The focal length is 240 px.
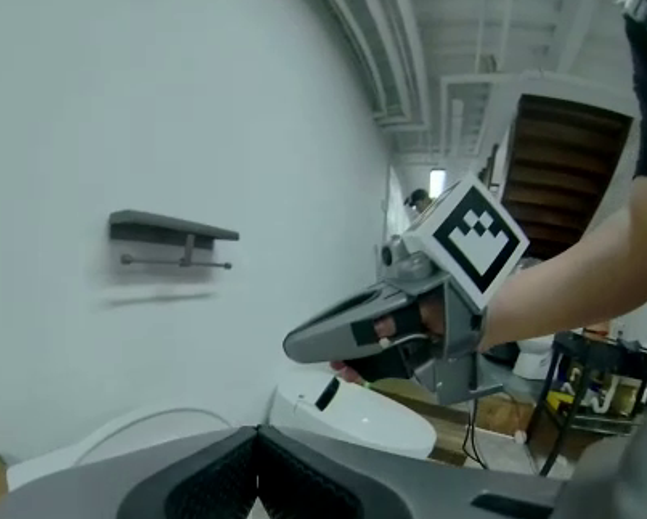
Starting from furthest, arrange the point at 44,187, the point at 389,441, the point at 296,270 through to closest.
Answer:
the point at 296,270 > the point at 389,441 > the point at 44,187

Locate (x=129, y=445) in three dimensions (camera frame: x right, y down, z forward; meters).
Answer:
(-0.222, 0.220, 0.172)

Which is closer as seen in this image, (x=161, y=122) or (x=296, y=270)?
(x=161, y=122)

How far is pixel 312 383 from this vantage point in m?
0.985

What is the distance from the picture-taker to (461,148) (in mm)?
3140

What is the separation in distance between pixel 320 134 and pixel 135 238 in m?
1.111

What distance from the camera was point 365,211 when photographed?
7.078 feet

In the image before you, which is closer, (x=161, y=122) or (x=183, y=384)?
(x=161, y=122)

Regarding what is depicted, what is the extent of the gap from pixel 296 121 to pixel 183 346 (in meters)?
1.008

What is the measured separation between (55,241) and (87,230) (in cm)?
6.5

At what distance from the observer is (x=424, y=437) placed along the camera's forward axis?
79.4cm

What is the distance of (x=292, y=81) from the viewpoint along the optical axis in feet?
3.274

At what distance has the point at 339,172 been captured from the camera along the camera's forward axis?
5.064ft

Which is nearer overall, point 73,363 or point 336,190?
point 73,363

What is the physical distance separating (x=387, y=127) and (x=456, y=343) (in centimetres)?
299.6

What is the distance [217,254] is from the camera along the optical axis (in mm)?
649

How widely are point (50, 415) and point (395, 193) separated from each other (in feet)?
13.245

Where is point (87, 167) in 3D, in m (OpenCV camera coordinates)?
(-0.421, -0.199, 0.316)

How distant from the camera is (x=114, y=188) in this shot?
0.372m

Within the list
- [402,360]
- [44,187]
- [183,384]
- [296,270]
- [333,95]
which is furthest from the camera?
[333,95]

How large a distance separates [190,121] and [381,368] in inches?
26.92

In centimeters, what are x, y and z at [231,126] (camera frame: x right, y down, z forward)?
(-25.6, -41.9, 68.0)

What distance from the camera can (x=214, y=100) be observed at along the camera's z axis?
60.6 cm
